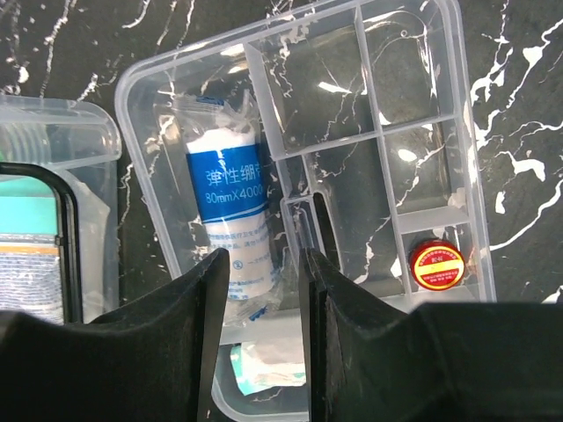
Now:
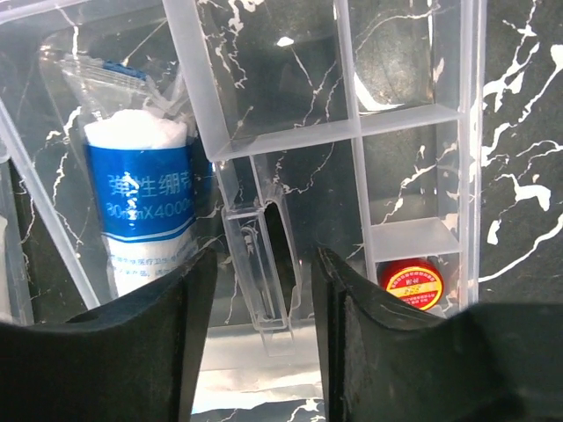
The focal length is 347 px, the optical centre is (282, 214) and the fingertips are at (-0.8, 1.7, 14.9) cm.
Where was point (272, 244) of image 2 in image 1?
[319, 222]
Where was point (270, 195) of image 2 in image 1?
[317, 184]
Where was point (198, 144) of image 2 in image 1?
[264, 145]
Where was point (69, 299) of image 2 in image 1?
[148, 277]
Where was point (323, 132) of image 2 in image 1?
[354, 132]
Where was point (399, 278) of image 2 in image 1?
[426, 256]
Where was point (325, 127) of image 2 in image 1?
[354, 126]
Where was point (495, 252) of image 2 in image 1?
[504, 221]
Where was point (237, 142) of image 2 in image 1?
[292, 144]
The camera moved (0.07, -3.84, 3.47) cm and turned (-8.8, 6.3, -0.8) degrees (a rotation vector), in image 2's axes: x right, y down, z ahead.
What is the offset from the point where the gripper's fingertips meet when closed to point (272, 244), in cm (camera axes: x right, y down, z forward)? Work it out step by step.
In image 1: (319, 222)
Lens distortion: small
Corrected for the turn = (319, 222) rotated by (8.8, -6.3, 0.8) degrees = (281, 169)
Shift in y = 169 - 244 = -75 px
Pixels from centre = 169 - 214 = -45 px
Depth = (focal length * move down - pixels from centre * move ahead) / shift = (347 * (-3.84) - (-45) * 3.47) / (-75) = (-1332.48 - (-156.15)) / (-75) = -1176.33 / (-75) = 15.7 cm
Right of the camera = (x - centre x) * depth / focal length = (272 - 282) * 15.7 / 347 = -0.5 cm
Down from the camera = (y - centre y) * depth / focal length = (244 - 214) * 15.7 / 347 = 1.4 cm
From the fingertips = (right, down, depth) - fingertips = (-0.5, 1.4, 15.7) - (-0.8, 1.7, 14.9) = (0.3, -0.3, 0.8) cm
Between the fingers? maybe
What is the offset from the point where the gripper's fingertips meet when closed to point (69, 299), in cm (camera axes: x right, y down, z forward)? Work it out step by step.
In image 1: (148, 277)
Lens distortion: small
Corrected for the turn = (148, 277) rotated by (8.8, -6.3, 0.8) degrees = (104, 223)
Shift in y = 223 - 299 = -76 px
Pixels from centre = 223 - 214 = 9 px
Depth = (focal length * move down - pixels from centre * move ahead) / shift = (347 * (-3.84) - 9 * 3.47) / (-76) = (-1332.48 - 31.23) / (-76) = -1363.71 / (-76) = 17.9 cm
Right of the camera = (x - centre x) * depth / focal length = (69 - 282) * 17.9 / 347 = -11.0 cm
Down from the camera = (y - centre y) * depth / focal length = (299 - 214) * 17.9 / 347 = 4.4 cm
From the fingertips = (right, down, depth) - fingertips = (-11.0, 4.4, 17.9) - (-0.8, 1.7, 14.9) = (-10.2, 2.7, 3.0) cm
Between the fingers? no
